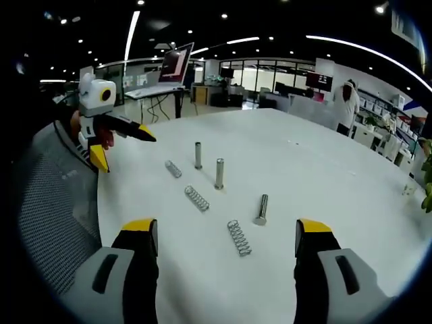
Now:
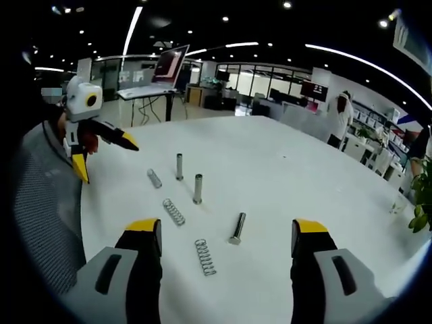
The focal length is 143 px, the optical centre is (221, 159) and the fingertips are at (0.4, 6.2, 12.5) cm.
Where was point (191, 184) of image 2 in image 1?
[211, 172]
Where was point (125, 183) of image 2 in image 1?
[144, 175]
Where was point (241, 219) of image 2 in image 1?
[264, 200]
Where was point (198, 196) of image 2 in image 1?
[220, 181]
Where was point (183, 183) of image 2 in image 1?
[203, 172]
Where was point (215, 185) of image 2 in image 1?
[235, 171]
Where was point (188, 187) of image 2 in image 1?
[208, 175]
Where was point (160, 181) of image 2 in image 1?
[179, 171]
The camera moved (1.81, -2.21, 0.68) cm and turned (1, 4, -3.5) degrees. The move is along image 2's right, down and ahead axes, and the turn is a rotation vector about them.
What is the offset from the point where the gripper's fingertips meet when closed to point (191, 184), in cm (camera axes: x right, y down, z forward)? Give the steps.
Match in image 1: (211, 172)
Lens distortion: too large to triangulate
Depth ≈ 28.5 cm
Right of the camera ≈ -6.2 cm
Down from the camera ≈ 5.1 cm
Offset = (right, down, depth) - fingertips = (-6.2, 5.1, 28.5) - (0.4, 6.2, 12.5) = (-6.6, -1.1, 16.0) cm
If I closed now, would that point be between the fingertips? no
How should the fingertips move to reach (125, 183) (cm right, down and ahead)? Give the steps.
Match in image 1: (144, 175)
Lens distortion: too large to triangulate
Depth ≈ 24.7 cm
Right of the camera ≈ -19.9 cm
Down from the camera ≈ 5.0 cm
Offset = (right, down, depth) - fingertips = (-19.9, 5.0, 24.7) - (0.4, 6.2, 12.5) = (-20.3, -1.2, 12.2) cm
If I closed now, would that point be between the fingertips? no
